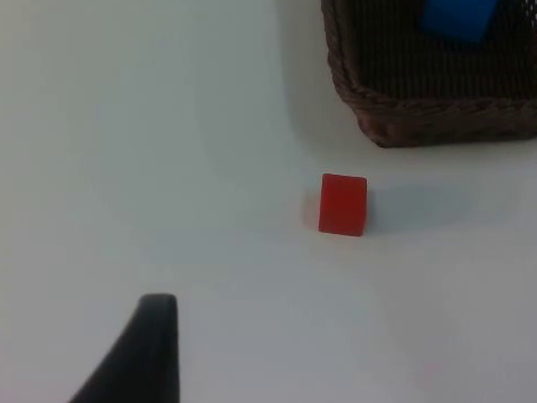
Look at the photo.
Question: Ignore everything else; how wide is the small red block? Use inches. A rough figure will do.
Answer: about 1 inch

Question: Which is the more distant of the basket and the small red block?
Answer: the basket

